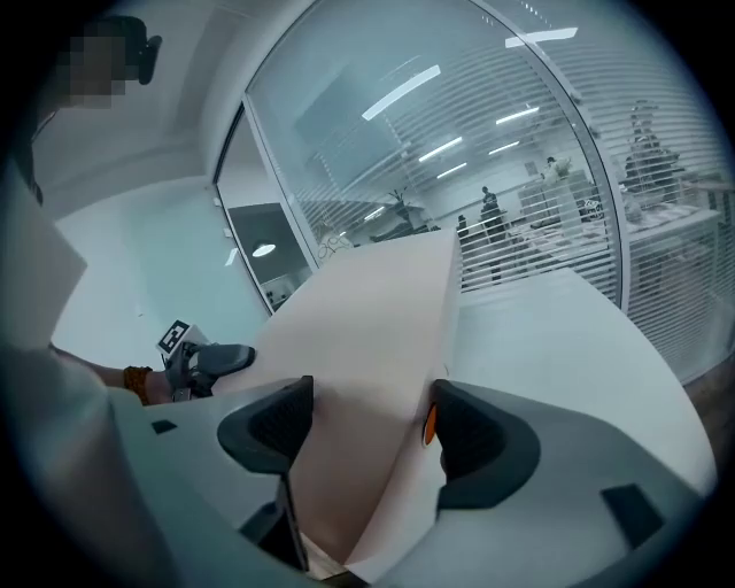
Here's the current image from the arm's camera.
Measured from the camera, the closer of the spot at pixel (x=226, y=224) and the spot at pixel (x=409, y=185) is the spot at pixel (x=409, y=185).
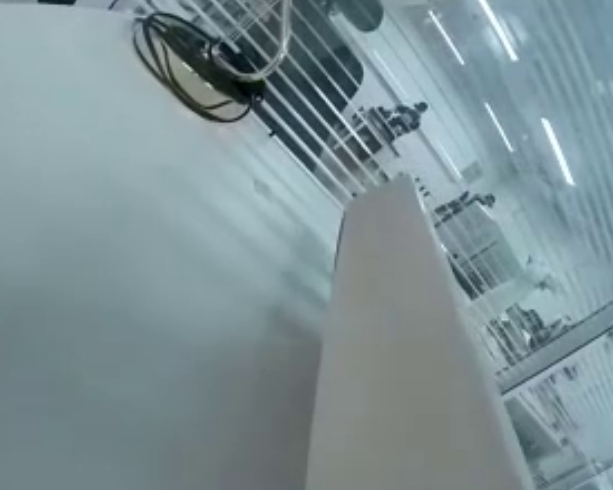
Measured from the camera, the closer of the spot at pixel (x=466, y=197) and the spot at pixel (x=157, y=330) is the spot at pixel (x=157, y=330).
